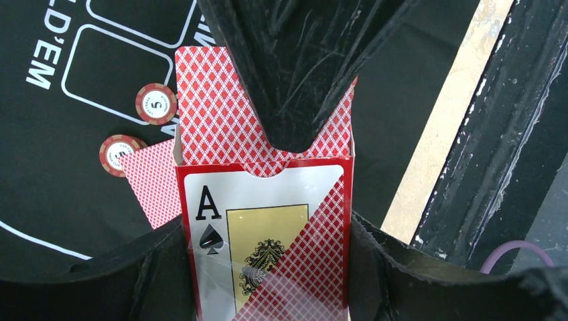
**Question:** camera to the point at (211, 219) longer than camera to the point at (544, 149)?
**Answer:** no

**Question:** Measured from the camera, is the point at (433, 267) farther than the point at (57, 93)?
**Answer:** no

**Question:** The point at (345, 265): less than 3 cm from camera?
**Answer:** no

**Question:** Which object has the greater depth, the point at (17, 103) or the point at (218, 249)?
**Answer:** the point at (17, 103)

